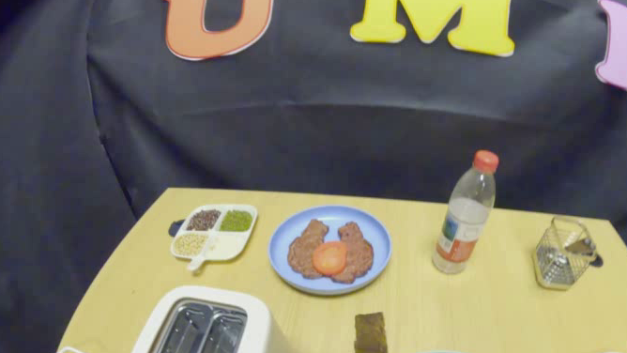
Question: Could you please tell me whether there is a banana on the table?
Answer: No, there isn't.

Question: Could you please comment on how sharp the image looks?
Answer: The image looks a little soft, with fine details slightly blurred.

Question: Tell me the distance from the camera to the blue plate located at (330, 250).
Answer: 47.6 centimeters

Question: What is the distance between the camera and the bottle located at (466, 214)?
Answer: 37.5 centimeters

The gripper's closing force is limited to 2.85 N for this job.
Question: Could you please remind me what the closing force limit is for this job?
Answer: The closing force is limited to 2.85 N.

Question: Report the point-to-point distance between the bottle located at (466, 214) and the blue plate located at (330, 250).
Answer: 22.3 centimeters

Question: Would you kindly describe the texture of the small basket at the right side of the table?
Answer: It has an open wire mesh texture.

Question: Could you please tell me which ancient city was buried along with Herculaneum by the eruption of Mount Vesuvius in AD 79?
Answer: Pompeii was buried along with Herculaneum by that eruption.

